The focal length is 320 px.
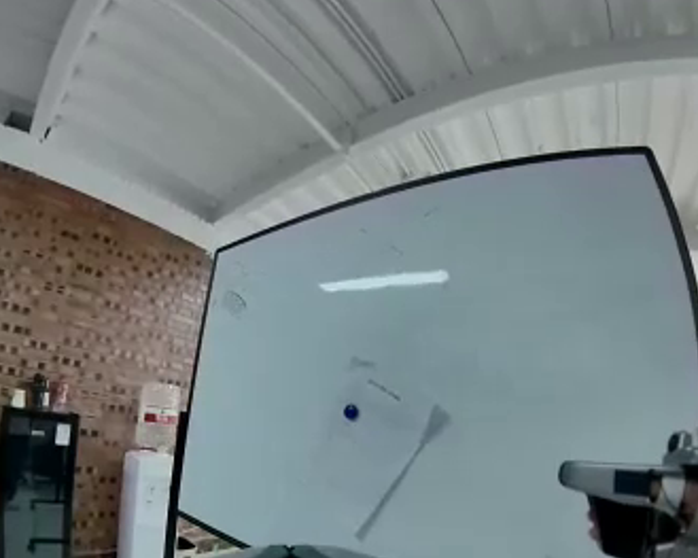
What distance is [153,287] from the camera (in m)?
1.929

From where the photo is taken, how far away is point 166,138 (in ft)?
6.197

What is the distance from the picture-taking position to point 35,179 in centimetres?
139.7

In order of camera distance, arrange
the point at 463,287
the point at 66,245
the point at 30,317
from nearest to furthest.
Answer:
the point at 463,287, the point at 30,317, the point at 66,245

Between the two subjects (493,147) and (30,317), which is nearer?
(30,317)

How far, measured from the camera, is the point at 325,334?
692 millimetres

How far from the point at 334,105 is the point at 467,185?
1.374 metres

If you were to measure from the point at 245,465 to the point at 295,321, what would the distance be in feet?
1.224

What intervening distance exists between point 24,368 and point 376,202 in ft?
6.120

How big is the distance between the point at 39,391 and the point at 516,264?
2024mm

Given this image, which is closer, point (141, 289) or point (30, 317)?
point (30, 317)

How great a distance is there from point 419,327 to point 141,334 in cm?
187.8

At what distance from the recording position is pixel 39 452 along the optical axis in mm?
838

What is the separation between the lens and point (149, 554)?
3.538 ft

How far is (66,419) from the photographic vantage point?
99.7 cm

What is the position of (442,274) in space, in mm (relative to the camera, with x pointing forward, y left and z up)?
(624, -175, 11)

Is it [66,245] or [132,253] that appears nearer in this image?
[66,245]

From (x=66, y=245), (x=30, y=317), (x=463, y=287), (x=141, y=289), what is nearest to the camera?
(x=463, y=287)

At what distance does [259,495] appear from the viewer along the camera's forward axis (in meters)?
0.580

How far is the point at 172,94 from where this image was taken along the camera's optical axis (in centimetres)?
162.2

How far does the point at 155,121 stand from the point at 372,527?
7.456 feet

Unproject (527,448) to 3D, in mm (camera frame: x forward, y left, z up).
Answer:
(426, -283, -234)

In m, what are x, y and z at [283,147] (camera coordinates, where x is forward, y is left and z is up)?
(2.056, 0.385, 0.848)
